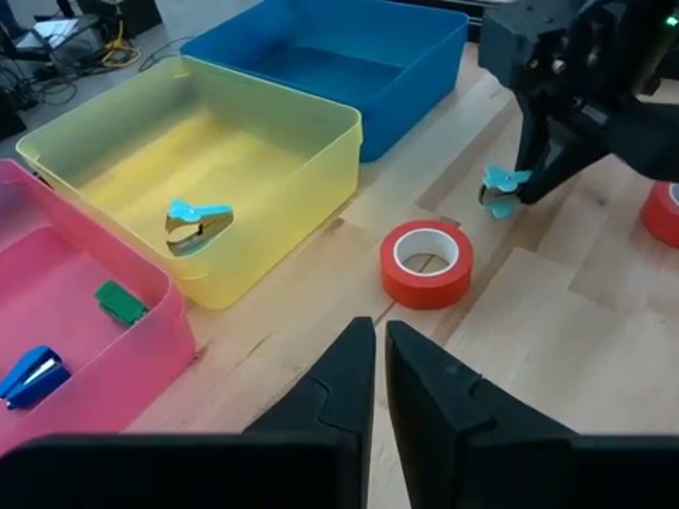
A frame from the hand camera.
The red tape roll at pixel <422, 290> has a width of 6 cm.
The red tape roll at pixel <422, 290> is at a depth of 29 cm.
